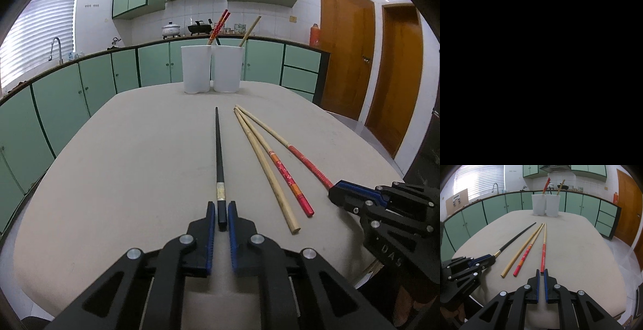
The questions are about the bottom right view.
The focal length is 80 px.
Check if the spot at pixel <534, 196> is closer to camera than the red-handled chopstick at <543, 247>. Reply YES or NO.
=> NO
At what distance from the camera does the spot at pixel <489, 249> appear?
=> 18.2 centimeters
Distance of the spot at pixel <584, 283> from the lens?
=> 11.1 centimeters
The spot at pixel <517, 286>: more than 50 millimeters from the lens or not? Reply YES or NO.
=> YES
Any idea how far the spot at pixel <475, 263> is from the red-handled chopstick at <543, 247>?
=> 15.1 centimeters
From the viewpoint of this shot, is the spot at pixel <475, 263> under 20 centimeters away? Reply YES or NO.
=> YES
